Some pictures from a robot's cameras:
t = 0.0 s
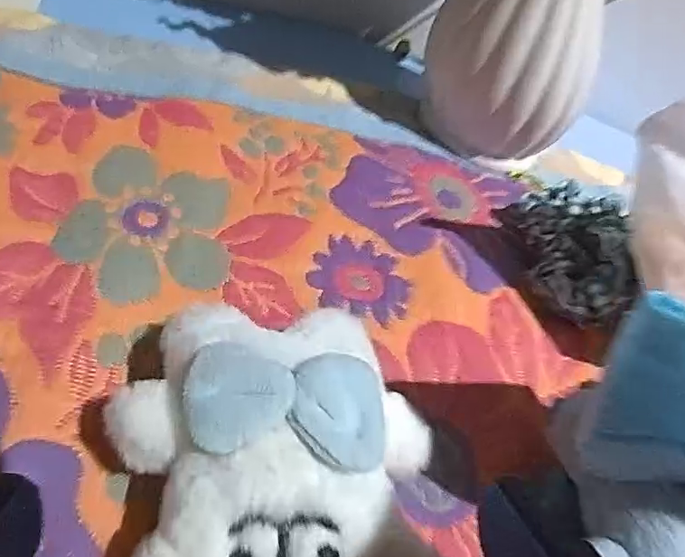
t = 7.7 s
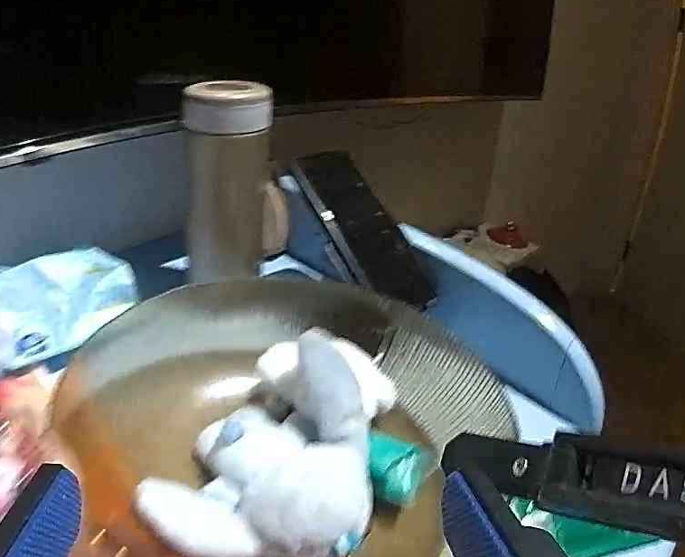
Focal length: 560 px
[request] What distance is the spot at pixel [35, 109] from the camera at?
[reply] 34.6cm
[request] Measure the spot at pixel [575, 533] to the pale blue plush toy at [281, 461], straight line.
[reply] 20.2cm
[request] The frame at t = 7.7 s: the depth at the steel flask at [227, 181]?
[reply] 43.3cm
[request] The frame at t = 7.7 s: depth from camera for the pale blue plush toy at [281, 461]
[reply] 28.4cm
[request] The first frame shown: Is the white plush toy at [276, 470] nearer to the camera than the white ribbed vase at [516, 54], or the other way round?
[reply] The white plush toy
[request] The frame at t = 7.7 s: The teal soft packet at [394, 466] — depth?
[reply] 31.9cm
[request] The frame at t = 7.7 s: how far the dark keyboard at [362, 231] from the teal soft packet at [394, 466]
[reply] 20.7cm
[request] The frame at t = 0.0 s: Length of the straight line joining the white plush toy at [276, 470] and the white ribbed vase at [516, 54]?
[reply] 21.5cm
